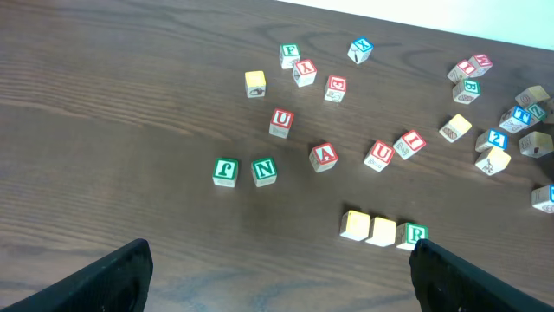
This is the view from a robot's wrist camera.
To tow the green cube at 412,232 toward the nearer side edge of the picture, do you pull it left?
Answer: no
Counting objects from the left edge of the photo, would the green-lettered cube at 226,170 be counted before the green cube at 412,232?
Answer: yes
